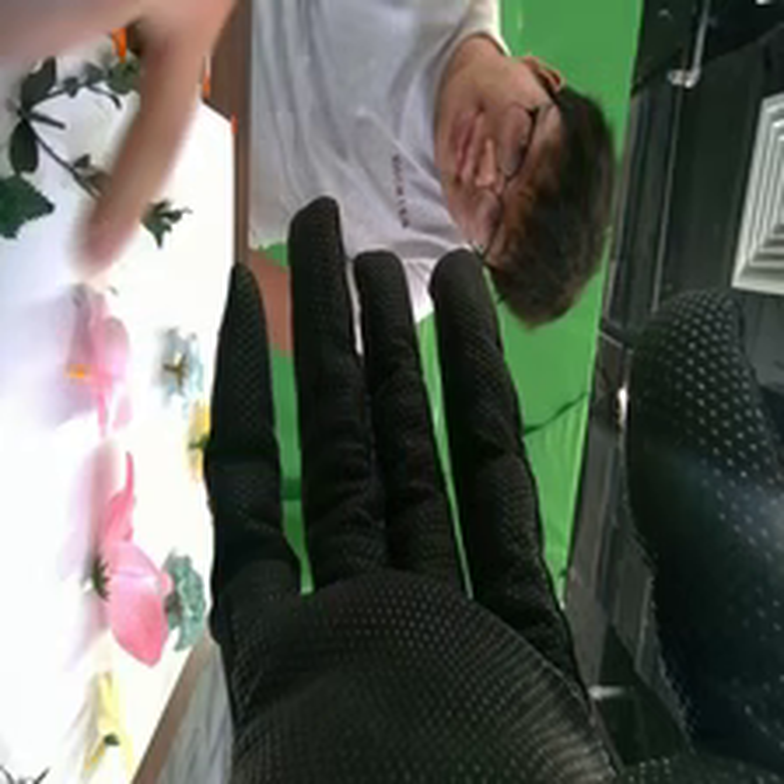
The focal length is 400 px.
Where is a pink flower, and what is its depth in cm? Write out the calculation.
Position in the image: (134, 593)
Opposite edges: (96, 574), (149, 557)
Size in the image = sqrt((149 - 96)^2 + (574 - 557)^2) = 56 px
True size: about 3.3 cm
Depth = focal length * true size / size in the image = 400 * 3.3 / 56 = 23.6 cm
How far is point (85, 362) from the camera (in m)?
0.23
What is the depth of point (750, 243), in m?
1.75
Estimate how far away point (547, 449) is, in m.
1.59
